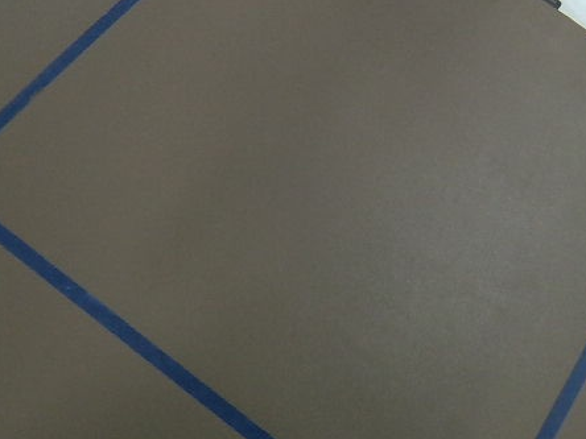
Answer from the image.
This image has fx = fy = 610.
Question: Range to the spot at pixel 62,127 in inches? Reply in plain English.
Answer: It's 15.7 inches away.

Question: What's the depth to the spot at pixel 297,294 in inches? Reply in plain English.
Answer: 15.0 inches, roughly.

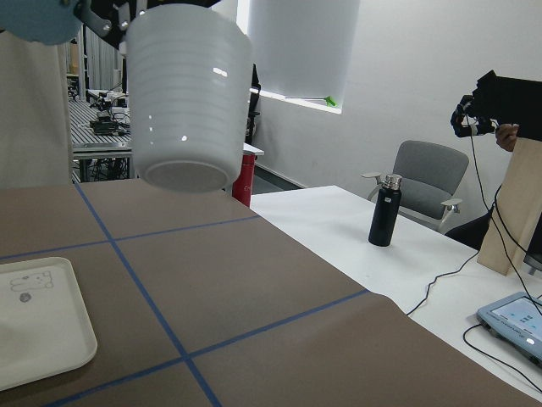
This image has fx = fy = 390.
Question: Range to the spot at pixel 222,213 in inches? Reply in plain English.
Answer: It's 42.8 inches away.

Question: What's the depth to the spot at pixel 345,316 in inches? Reply in plain English.
Answer: 27.9 inches, roughly.

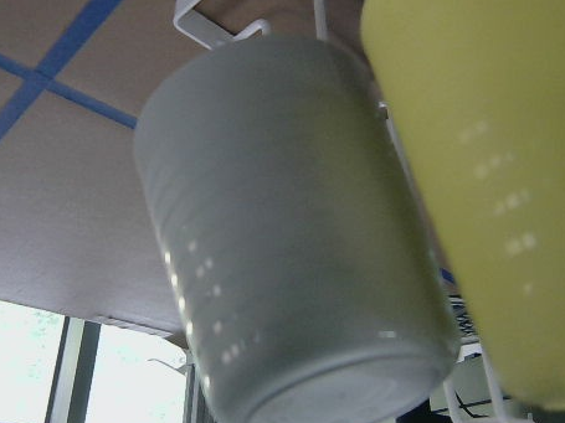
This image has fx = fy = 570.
Question: Range to the spot at pixel 240,300 in inches? Reply in plain English.
Answer: It's 4.6 inches away.

Question: What's the depth to the spot at pixel 1,108 in inches? Reply in plain English.
Answer: 11.7 inches, roughly.

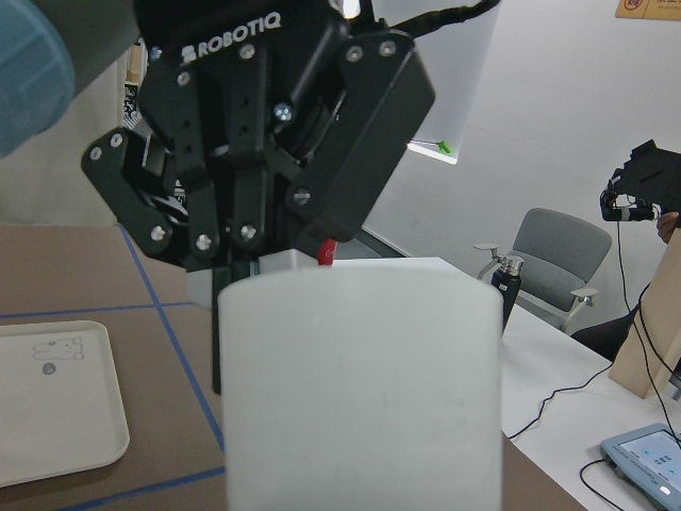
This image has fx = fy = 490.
Question: Range to the spot at pixel 596,93 in inches? Reply in plain English.
Answer: It's 99.6 inches away.

Question: What's the depth to the spot at pixel 591,103 in inches? Reply in plain English.
Answer: 100.5 inches, roughly.

